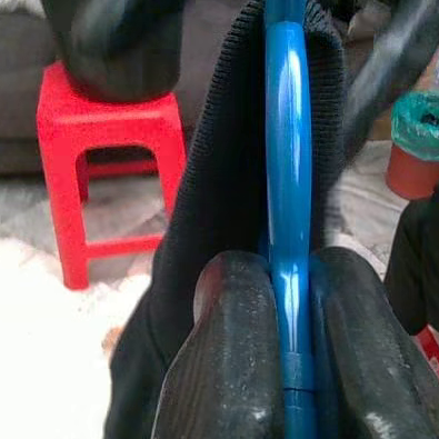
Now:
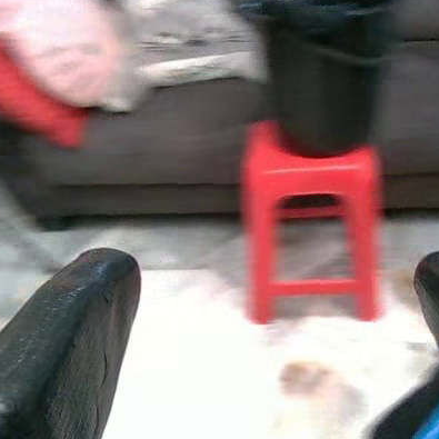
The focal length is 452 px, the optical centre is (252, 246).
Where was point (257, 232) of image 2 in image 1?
[58, 190]
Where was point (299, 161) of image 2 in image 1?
[99, 109]
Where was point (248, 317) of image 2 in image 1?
[61, 284]
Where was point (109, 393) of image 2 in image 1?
on the gripper
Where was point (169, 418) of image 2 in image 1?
out of view
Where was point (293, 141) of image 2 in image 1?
[91, 86]
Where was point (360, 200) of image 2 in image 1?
[168, 150]
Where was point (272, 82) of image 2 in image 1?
[58, 16]
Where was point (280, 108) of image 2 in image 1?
[71, 47]
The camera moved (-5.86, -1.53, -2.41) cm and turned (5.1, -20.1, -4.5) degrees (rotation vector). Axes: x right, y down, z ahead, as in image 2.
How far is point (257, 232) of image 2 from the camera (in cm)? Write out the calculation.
Same point in image 1: (58, 190)
Lens distortion: small
With the camera's turn undone = (58, 190) rotated by (-5.1, 20.1, 4.5) degrees = (231, 226)
Disparity in x = 231 − 257 = -26 px
Pixels from centre = 231 − 252 = -21 px
Depth = (focal length × move right − pixels from centre × move ahead) ÷ disparity = (452 × (-5.86) − (-21) × (-2.41)) ÷ (-26) = (-2648.72 − 50.61) ÷ (-26) = -2699.33 ÷ (-26) = 103.8 cm
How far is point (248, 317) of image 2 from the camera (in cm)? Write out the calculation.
Same point in image 1: (61, 284)
Lens distortion: small
With the camera's turn undone = (61, 284) rotated by (-5.1, 20.1, 4.5) degrees = (225, 312)
Disparity in x = 225 − 248 = -23 px
Pixels from centre = 225 − 252 = -27 px
Depth = (focal length × move right − pixels from centre × move ahead) ÷ disparity = (452 × (-5.86) − (-27) × (-2.41)) ÷ (-23) = (-2648.72 − 65.07) ÷ (-23) = -2713.79 ÷ (-23) = 118.0 cm
